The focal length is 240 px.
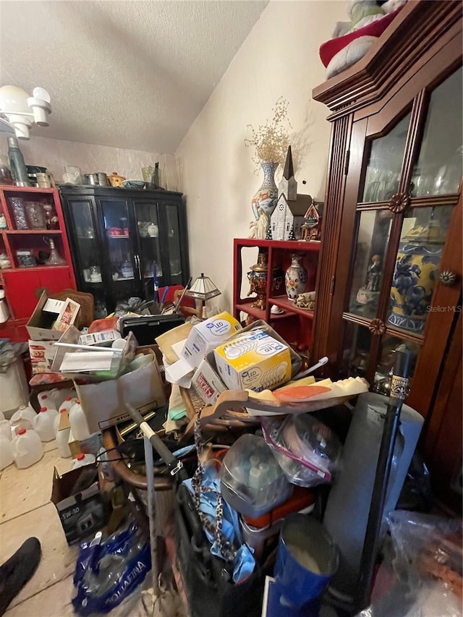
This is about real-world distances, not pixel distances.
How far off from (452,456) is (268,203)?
3.29 feet

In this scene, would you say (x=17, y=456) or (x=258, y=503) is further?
(x=17, y=456)

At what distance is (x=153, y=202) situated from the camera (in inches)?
85.7

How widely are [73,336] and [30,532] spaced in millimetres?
895

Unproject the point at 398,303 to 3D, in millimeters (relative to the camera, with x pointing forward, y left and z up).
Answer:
(539, -371, 11)

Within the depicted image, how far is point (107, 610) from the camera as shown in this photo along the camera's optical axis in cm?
85

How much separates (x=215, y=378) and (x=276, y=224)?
2.19 ft

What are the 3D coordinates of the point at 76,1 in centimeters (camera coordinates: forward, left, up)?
(109, 69, 137)

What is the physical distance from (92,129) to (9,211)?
0.90 m

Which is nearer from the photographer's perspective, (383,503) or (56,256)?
(383,503)

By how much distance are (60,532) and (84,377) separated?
0.83 meters

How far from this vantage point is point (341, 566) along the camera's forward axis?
1.74 ft

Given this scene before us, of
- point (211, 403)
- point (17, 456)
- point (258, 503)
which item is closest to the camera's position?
point (258, 503)

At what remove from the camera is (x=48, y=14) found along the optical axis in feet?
3.71

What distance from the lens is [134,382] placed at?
3.20 feet

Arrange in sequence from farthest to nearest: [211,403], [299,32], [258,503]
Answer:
[299,32] > [211,403] > [258,503]

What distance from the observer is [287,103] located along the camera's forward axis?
1.11 meters

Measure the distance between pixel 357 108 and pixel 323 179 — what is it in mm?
476

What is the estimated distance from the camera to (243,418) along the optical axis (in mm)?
598

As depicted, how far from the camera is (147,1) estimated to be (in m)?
1.09

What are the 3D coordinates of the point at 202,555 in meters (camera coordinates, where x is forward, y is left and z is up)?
(0.57, 0.07, -0.58)

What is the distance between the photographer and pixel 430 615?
40cm

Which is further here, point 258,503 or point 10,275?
point 10,275
